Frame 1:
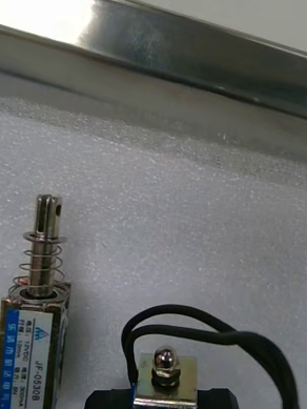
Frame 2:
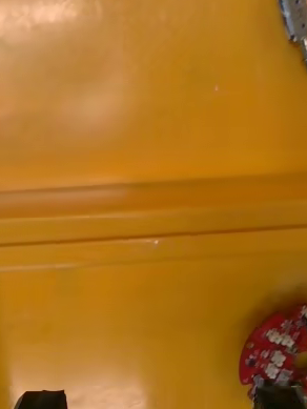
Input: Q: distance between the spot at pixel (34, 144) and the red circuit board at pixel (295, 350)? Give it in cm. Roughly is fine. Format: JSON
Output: {"value_cm": 25}
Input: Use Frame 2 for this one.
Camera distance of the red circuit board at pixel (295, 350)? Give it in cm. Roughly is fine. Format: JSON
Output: {"value_cm": 31}
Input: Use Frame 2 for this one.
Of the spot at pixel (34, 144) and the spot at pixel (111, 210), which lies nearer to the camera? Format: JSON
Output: {"value": "spot at pixel (111, 210)"}
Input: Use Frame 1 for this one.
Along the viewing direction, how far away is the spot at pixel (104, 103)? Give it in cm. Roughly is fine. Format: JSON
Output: {"value_cm": 10}
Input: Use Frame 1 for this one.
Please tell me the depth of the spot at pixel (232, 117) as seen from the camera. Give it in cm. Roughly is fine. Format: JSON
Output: {"value_cm": 9}
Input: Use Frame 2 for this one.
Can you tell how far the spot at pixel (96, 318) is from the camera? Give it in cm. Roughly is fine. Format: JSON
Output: {"value_cm": 32}
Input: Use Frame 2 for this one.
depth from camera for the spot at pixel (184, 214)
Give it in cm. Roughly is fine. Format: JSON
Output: {"value_cm": 24}
